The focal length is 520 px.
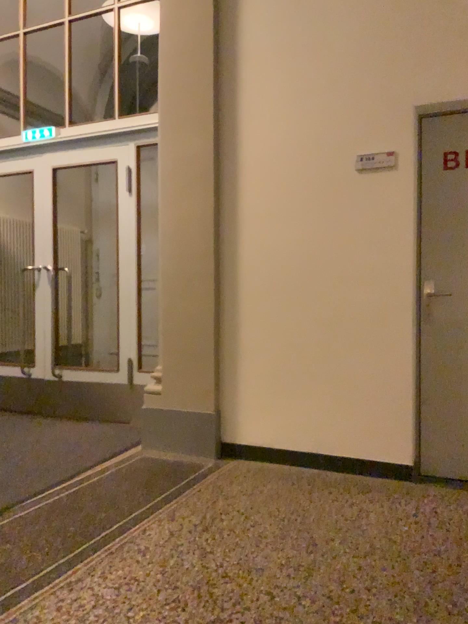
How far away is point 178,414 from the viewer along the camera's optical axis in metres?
3.32

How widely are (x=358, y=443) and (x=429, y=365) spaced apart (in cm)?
59

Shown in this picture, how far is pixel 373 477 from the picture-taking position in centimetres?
285

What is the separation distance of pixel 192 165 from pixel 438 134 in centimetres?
144

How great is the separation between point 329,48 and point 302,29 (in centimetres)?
21

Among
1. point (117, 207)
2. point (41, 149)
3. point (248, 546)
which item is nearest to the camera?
point (248, 546)

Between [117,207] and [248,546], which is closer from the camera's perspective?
[248,546]

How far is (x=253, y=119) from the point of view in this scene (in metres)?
3.18

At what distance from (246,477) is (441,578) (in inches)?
47.4

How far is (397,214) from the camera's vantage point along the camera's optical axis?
2.86 metres

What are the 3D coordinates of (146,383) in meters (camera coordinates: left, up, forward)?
(0.68, -0.60, 4.08)

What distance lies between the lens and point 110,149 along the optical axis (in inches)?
164

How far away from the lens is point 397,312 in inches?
113

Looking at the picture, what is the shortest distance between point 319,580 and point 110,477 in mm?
1399

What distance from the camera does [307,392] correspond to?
121 inches

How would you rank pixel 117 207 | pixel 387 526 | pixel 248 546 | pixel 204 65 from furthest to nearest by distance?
pixel 117 207, pixel 204 65, pixel 387 526, pixel 248 546

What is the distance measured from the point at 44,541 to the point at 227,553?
2.42 ft

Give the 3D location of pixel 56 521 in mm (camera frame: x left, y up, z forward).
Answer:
(768, -940, 2275)

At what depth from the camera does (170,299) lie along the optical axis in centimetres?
336

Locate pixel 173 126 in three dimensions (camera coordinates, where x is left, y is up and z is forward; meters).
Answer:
(0.38, 1.13, 3.32)

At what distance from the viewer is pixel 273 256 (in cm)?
314

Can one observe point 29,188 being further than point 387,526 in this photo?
Yes
